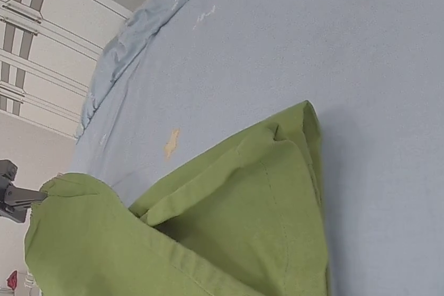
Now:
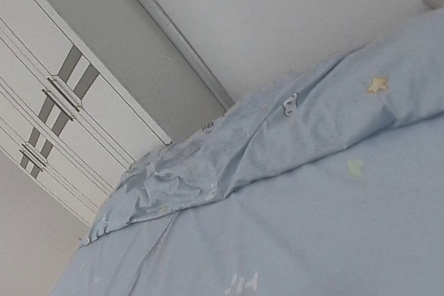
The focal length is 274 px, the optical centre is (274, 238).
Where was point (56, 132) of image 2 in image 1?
[24, 56]
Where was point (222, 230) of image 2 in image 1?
[187, 12]
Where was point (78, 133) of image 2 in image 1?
[45, 46]
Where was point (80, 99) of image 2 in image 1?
[38, 11]
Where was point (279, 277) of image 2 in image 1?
out of view
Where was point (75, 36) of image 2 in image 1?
out of view
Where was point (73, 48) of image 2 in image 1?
out of view
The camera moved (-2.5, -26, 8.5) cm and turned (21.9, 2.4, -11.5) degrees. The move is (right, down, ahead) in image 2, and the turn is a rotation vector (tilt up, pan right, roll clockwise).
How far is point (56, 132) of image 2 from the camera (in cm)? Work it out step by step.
Match in image 1: (24, 56)
Lens distortion: too large to triangulate
Depth by eye: about 130.9 cm
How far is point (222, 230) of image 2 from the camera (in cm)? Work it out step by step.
Match in image 1: (187, 12)
Lens distortion: too large to triangulate
Depth by eye: about 46.7 cm
